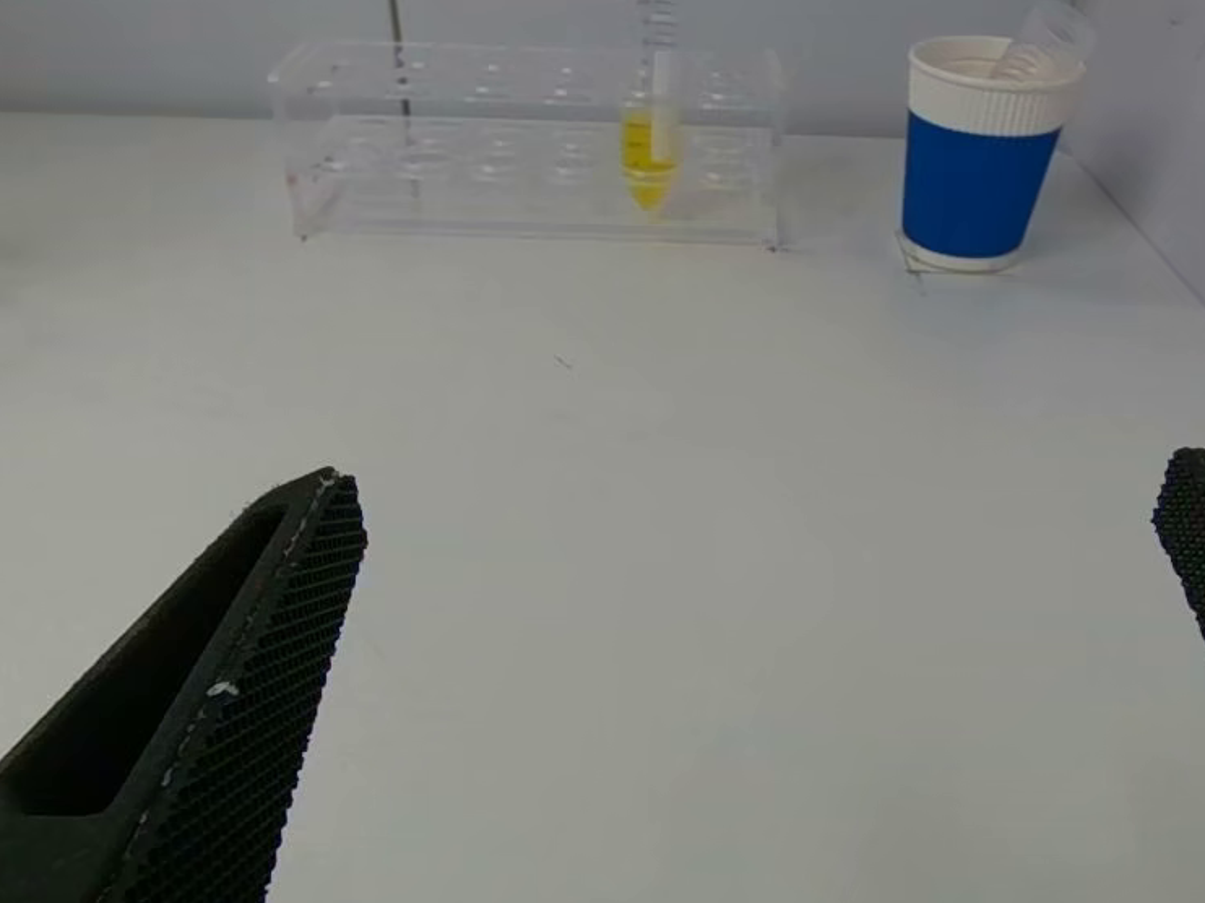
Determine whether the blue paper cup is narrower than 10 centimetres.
Yep.

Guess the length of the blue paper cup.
11.0 centimetres.

